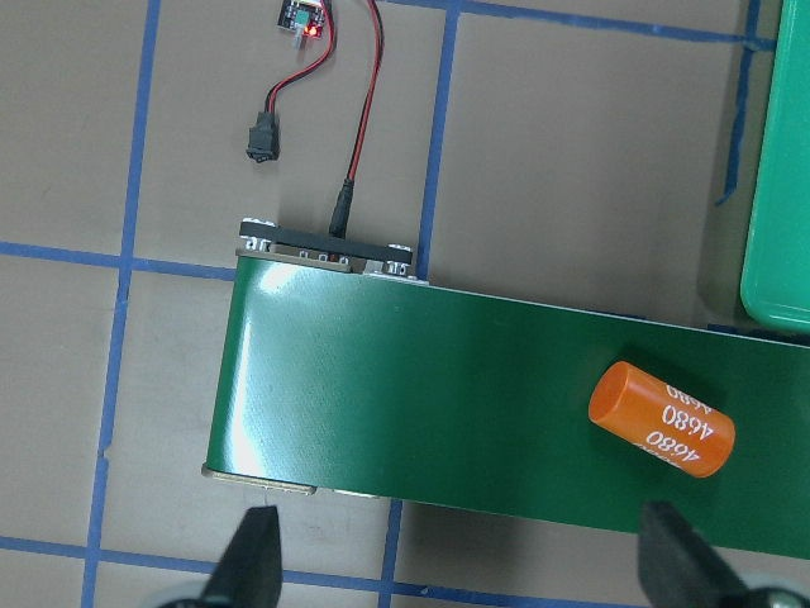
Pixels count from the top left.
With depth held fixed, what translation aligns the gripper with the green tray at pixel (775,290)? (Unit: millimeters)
285 mm to the right, 34 mm up.
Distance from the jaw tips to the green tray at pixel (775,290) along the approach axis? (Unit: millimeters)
328 mm.
